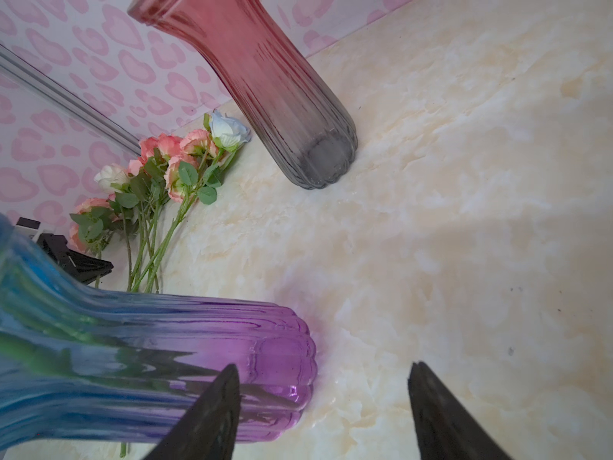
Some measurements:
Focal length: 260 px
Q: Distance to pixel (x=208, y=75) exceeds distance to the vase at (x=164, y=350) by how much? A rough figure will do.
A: About 17 inches
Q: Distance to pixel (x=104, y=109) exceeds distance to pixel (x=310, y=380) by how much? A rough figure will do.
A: About 20 inches
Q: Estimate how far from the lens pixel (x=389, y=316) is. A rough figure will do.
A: About 9 inches
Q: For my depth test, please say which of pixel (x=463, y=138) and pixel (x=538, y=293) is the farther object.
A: Pixel (x=463, y=138)
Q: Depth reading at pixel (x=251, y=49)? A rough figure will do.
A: About 8 inches
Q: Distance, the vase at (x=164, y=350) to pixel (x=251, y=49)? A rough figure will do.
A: About 8 inches
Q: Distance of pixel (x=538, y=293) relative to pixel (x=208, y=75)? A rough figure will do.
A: About 26 inches
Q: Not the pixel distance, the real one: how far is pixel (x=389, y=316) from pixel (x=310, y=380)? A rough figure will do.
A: About 3 inches
